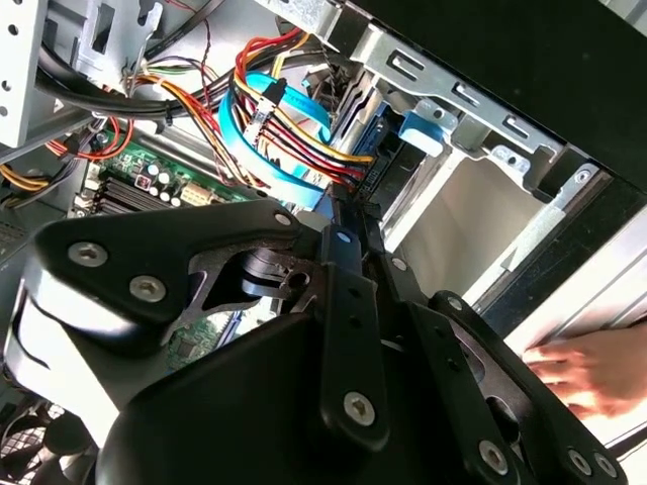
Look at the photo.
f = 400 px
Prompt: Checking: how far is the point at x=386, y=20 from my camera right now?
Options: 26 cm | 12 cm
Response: 12 cm

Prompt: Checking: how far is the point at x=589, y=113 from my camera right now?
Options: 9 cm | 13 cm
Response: 13 cm

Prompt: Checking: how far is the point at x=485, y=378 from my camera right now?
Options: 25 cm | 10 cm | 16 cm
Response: 10 cm

